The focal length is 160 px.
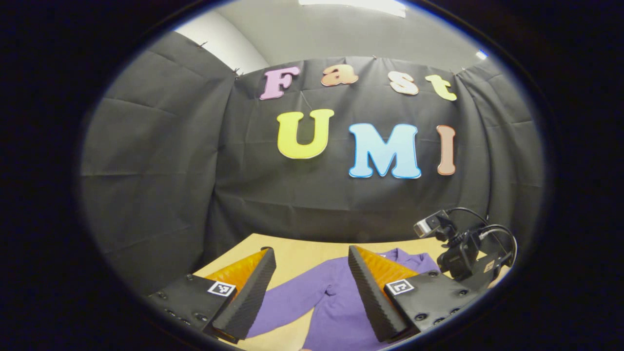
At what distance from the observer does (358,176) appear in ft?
2.616

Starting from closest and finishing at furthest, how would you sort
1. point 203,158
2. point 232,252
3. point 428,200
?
point 232,252
point 428,200
point 203,158

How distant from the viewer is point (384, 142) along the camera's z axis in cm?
78.9

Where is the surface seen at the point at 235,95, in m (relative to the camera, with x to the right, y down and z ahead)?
(-0.633, -0.794, 1.007)

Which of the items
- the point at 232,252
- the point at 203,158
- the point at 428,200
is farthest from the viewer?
the point at 203,158

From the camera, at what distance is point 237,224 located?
0.913 metres

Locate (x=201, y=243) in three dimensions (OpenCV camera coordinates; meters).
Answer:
(-0.767, 0.506, 0.797)

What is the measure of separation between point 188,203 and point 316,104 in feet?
3.598

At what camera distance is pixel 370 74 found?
81.4 centimetres

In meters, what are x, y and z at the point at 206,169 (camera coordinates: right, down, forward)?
(-0.741, -0.076, 0.922)

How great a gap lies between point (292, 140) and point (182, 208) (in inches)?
33.72

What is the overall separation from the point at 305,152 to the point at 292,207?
35.7cm

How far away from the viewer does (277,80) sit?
96.8 cm

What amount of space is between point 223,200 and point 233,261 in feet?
1.864

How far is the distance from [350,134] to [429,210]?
2.281 feet

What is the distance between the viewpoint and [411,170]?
73.8 cm

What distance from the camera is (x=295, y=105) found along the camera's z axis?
0.911m

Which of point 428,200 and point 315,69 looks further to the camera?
point 315,69

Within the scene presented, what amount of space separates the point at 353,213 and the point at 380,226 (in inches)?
7.21

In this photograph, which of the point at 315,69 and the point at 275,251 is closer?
the point at 275,251

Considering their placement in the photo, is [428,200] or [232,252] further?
[428,200]

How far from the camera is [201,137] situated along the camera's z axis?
869 mm

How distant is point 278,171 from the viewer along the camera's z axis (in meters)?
0.882
